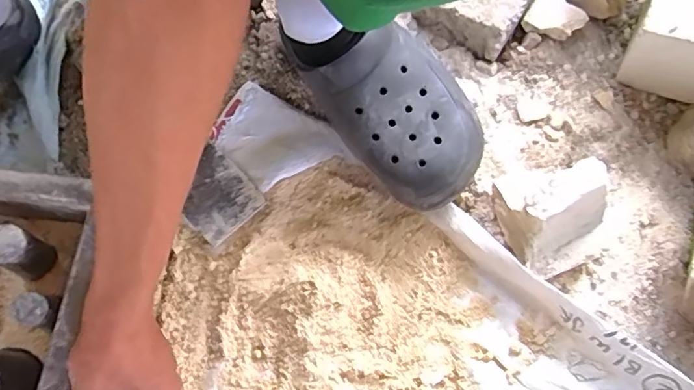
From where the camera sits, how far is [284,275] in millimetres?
484

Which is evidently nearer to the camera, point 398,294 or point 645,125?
point 398,294

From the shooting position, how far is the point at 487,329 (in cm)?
47.4

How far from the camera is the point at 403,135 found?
458 millimetres

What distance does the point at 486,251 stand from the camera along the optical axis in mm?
470

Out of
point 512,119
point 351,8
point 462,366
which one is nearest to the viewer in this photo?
point 351,8

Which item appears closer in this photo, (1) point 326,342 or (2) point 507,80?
(1) point 326,342

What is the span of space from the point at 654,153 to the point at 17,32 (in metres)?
0.671

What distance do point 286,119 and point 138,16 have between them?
300 mm

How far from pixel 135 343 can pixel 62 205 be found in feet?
0.438

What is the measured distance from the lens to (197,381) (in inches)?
18.41

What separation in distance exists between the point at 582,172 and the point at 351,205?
20.8 centimetres

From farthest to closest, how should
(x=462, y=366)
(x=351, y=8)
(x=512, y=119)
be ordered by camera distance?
(x=512, y=119) → (x=462, y=366) → (x=351, y=8)

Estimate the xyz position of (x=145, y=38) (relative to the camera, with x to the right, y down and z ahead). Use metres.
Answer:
(-0.097, -0.075, 0.250)

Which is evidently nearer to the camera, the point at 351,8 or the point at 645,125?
the point at 351,8

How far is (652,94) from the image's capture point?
548 mm

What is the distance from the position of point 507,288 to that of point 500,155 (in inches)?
5.16

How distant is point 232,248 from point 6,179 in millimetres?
196

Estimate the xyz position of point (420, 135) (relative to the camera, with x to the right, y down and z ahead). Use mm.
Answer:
(65, -52, 457)

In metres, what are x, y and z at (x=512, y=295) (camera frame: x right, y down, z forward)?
(0.153, 0.093, 0.481)

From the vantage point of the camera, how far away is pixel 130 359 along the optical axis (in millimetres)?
349

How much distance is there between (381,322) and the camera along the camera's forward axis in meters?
0.480

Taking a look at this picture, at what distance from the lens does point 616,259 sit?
48.4 cm
